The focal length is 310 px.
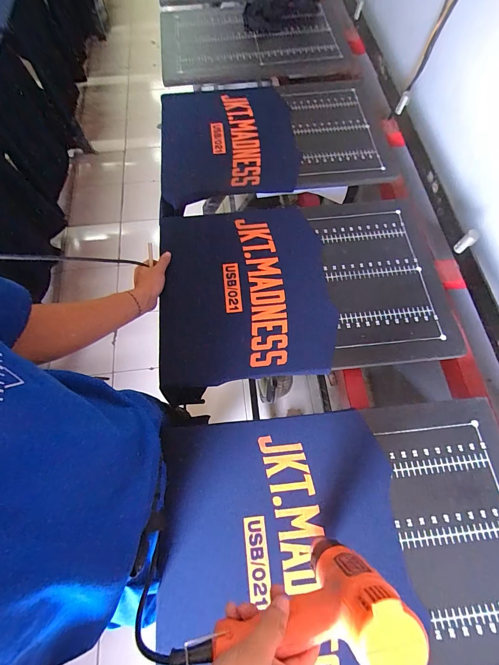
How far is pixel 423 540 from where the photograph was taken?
492 millimetres

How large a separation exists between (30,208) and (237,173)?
0.951m

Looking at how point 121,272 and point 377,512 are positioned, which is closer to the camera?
point 377,512

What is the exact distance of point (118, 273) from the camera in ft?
6.149

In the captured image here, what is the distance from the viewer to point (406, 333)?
0.634 m

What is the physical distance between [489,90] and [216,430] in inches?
54.37

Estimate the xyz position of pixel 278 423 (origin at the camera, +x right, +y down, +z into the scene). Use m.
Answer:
(0.052, 0.164, 0.560)

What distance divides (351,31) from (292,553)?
170.9 cm

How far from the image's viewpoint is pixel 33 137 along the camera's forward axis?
1.173m

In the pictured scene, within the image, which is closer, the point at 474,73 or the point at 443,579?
the point at 443,579

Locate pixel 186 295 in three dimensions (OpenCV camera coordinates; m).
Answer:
(-0.138, -0.080, 0.684)

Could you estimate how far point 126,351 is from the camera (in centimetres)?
158.7

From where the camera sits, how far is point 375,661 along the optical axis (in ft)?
0.857

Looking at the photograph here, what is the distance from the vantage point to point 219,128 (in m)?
0.927

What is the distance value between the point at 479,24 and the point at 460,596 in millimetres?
1258

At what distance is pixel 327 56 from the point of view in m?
1.036

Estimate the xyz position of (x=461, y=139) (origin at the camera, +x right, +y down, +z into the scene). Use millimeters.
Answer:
(818, -747, 1206)

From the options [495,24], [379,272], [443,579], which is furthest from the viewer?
[495,24]

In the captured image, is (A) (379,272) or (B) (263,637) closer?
(B) (263,637)

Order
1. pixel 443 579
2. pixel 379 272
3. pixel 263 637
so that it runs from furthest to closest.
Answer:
pixel 379 272
pixel 443 579
pixel 263 637

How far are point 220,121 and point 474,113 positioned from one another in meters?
0.918

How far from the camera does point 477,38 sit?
84.5cm

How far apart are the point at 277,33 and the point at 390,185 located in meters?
0.871
